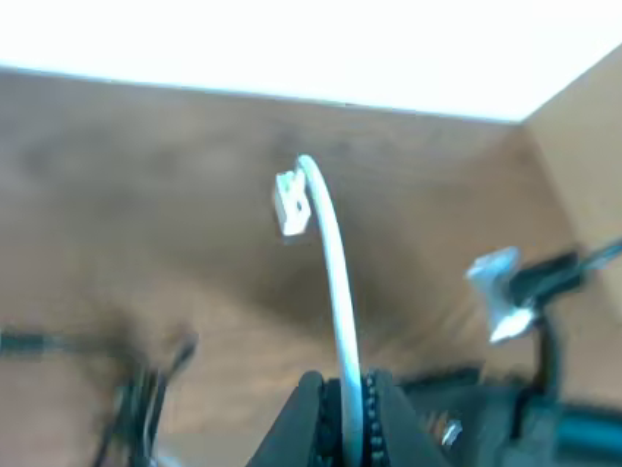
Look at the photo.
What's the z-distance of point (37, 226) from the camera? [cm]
39.3 centimeters
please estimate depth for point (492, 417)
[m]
0.196 meters
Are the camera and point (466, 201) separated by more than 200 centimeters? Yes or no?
no
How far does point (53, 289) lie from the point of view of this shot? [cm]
38.1 centimeters
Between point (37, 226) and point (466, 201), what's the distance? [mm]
521 millimeters
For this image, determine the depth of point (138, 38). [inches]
18.4 inches
